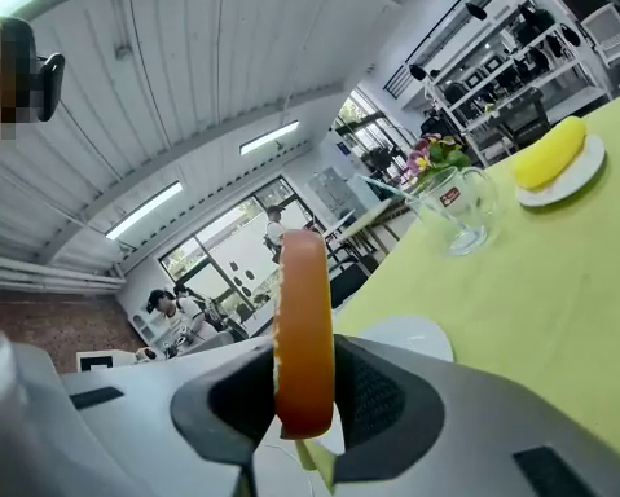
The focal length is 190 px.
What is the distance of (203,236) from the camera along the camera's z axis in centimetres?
399.8

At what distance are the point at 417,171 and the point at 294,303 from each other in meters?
0.334

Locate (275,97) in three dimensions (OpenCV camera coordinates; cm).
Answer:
(-54.7, -235.2, 254.6)

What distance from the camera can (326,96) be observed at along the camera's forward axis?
308.9 centimetres

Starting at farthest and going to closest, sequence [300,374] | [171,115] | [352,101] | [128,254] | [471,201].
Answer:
[352,101]
[128,254]
[171,115]
[471,201]
[300,374]

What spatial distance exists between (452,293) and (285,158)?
4.985 metres

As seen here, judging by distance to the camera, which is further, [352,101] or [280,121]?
[352,101]

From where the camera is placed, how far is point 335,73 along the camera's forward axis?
283.8cm

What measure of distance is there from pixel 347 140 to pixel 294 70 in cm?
282.8

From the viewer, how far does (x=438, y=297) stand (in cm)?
20.3

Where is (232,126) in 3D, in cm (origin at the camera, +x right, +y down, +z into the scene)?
(-109.9, -171.9, 235.7)

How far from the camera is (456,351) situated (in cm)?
13.1

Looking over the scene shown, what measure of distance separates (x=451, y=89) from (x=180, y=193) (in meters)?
4.529

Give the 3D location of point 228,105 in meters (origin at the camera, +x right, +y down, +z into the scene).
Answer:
(-1.080, -1.880, 2.098)

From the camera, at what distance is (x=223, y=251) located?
4.117m

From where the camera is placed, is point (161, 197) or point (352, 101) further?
point (352, 101)

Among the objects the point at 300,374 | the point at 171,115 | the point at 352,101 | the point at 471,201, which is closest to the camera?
the point at 300,374

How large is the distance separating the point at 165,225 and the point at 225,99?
9.069 feet

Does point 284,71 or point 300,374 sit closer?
point 300,374

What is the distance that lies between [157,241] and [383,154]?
5.851 m

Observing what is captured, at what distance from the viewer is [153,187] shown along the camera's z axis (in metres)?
2.346

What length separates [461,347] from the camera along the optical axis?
0.130 meters

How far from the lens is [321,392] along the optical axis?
79 mm
